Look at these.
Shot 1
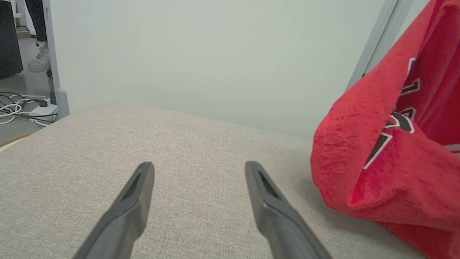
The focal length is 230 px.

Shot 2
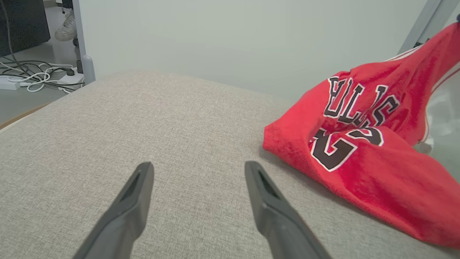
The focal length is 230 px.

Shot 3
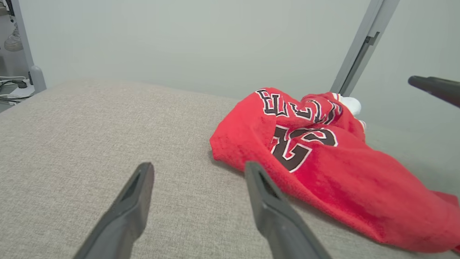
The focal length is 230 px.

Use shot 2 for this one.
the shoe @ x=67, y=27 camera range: 137.2 centimetres.
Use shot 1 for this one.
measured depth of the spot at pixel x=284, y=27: 67.8 centimetres.
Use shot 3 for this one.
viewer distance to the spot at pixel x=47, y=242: 15.3 centimetres.
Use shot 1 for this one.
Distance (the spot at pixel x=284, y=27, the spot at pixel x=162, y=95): 42.8 centimetres.
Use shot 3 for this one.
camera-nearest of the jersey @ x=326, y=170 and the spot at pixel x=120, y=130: The jersey @ x=326, y=170.
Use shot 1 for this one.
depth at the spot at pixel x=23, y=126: 96.1 centimetres.
